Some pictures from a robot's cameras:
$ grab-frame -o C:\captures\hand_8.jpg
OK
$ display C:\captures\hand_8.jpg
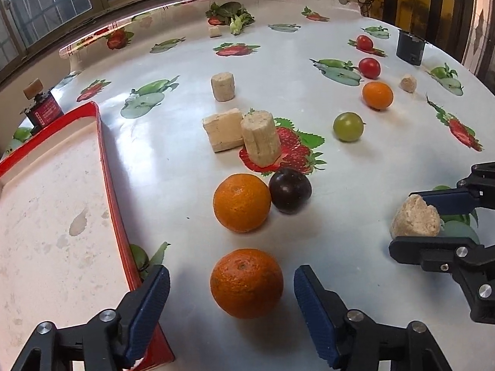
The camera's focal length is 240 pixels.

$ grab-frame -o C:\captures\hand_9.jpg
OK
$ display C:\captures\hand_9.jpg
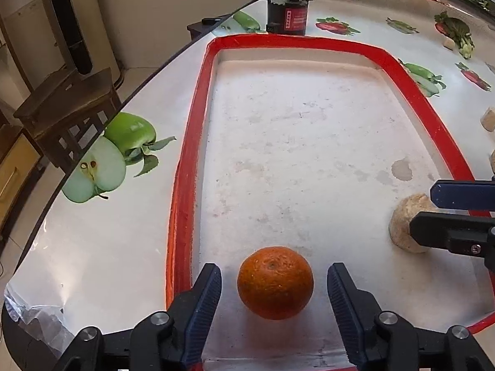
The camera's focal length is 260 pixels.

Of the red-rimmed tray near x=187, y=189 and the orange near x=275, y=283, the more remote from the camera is the red-rimmed tray.
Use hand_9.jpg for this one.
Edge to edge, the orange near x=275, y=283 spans 3.5cm.
